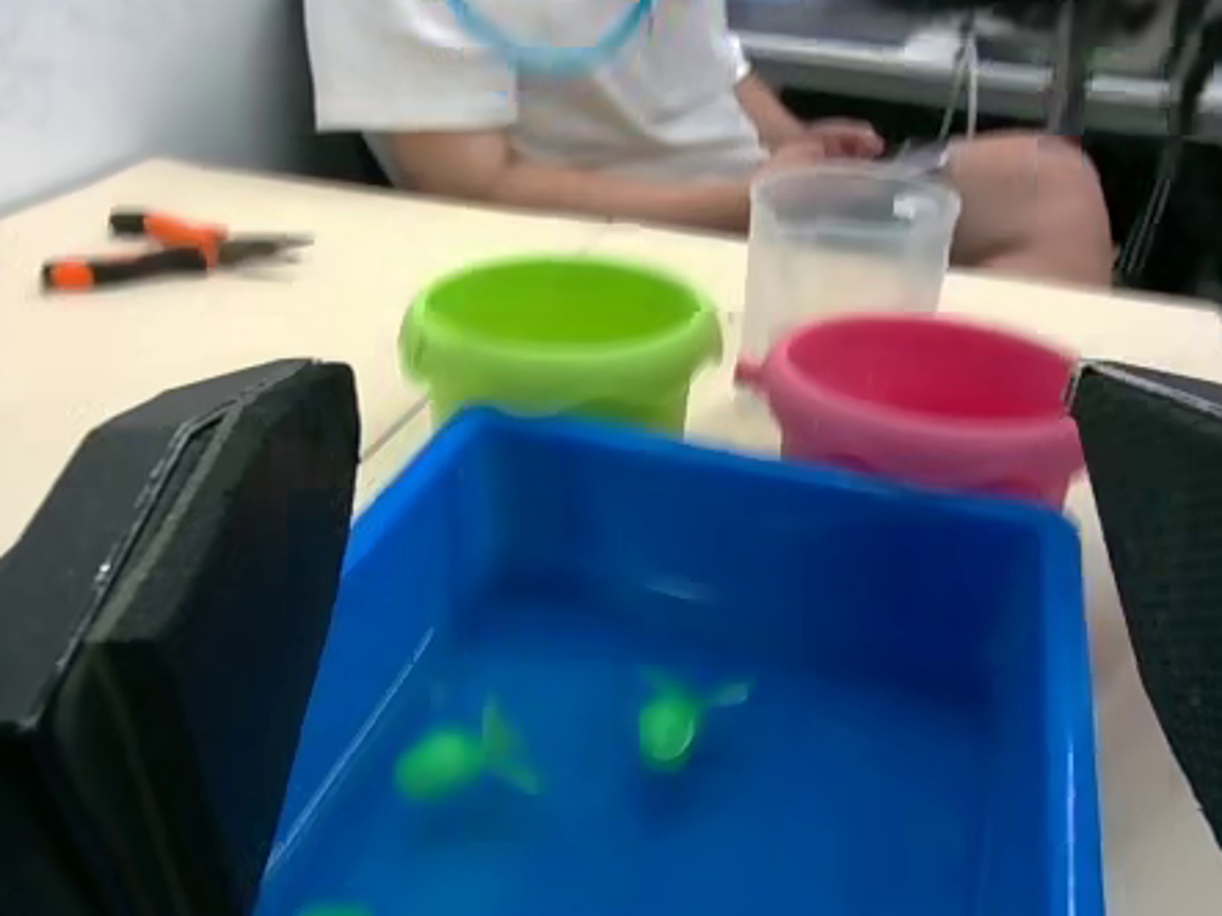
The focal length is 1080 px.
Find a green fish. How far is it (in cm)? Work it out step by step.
Position in the image: (448, 760)
Endpoints: (414, 799), (519, 744)
Size in the image = √((519 - 414)² + (799 - 744)²) = 119 px
Real size ≈ 3.3 cm
Distance = focal length · real size / size in the image = 1080 · 3.3 / 119 = 29.9 cm
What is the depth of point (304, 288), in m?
0.63
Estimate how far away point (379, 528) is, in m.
0.29
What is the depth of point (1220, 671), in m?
0.07
